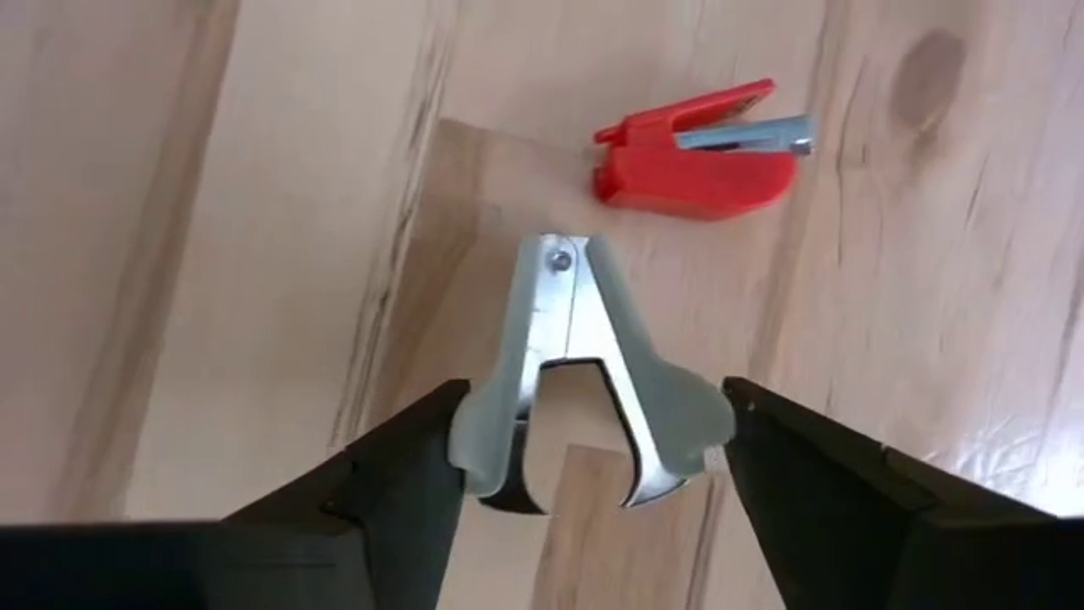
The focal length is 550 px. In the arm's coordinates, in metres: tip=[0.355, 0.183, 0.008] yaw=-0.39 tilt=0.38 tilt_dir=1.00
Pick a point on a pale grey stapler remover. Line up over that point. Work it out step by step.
Pale grey stapler remover: pixel (632, 356)
Going straight down, the gripper lands at: (602, 399)
Error right in the image: about 0.003 m
Error up in the image: about 0.010 m
Image right, in the arm's axes = (cos(yaw), sin(yaw)) = (cos(-0.39), sin(-0.39)) = (0.925, -0.380)
Image up, in the arm's axes = (-sin(yaw), cos(yaw)) = (0.380, 0.925)
Move = error right * image right + error up * image up = 0.003 * (0.925, -0.380) + 0.010 * (0.380, 0.925) = (0.007, 0.008) m
Target = tip + move = (0.355, 0.183) + (0.007, 0.008) = (0.362, 0.191) m
Distance to move = sqrt(0.007^2 + 0.008^2) = 0.011 m
Lined up already (within 0.02 m)? 0.011 < 0.02, so yes
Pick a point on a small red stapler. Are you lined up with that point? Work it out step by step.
Small red stapler: pixel (695, 156)
Going straight down, the gripper lands at: (602, 399)
Error right in the image: about 0.019 m
Error up in the image: about 0.049 m
Image right, in the arm's axes = (cos(yaw), sin(yaw)) = (cos(-0.39), sin(-0.39)) = (0.925, -0.380)
Image up, in the arm's axes = (-sin(yaw), cos(yaw)) = (0.380, 0.925)
Move = error right * image right + error up * image up = 0.019 * (0.925, -0.380) + 0.049 * (0.380, 0.925) = (0.036, 0.038) m
Target = tip + move = (0.355, 0.183) + (0.036, 0.038) = (0.391, 0.221) m
Distance to move = sqrt(0.036^2 + 0.038^2) = 0.052 m
Lined up (within 0.02 m)? 0.052 >= 0.02, so no
